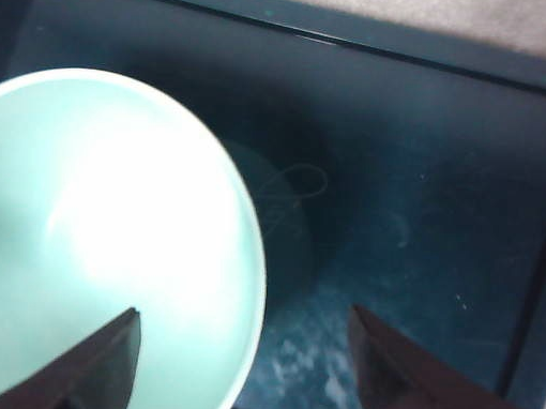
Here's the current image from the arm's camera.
required fingertip move to reach the dark tray at (426, 218):
6.5 cm right; 0.6 cm up; 5.4 cm forward
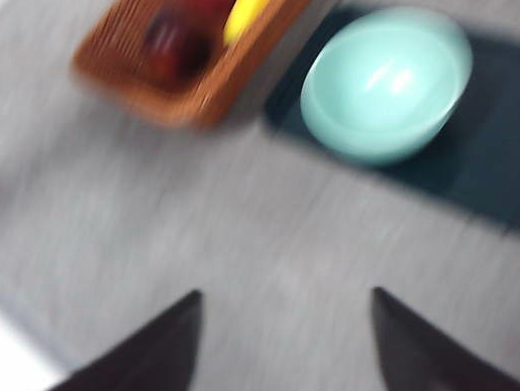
required fingertip move to reach the basket at (207, 95):
6.8 cm left; 0.9 cm up; 29.8 cm forward
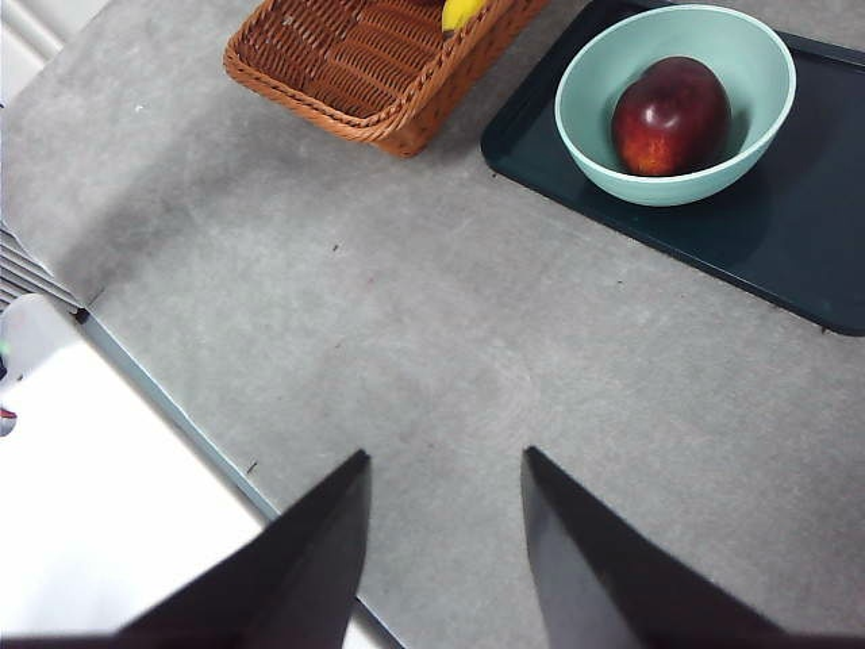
required fingertip move to reach the plum:
12.0 cm right; 5.8 cm up; 23.4 cm forward
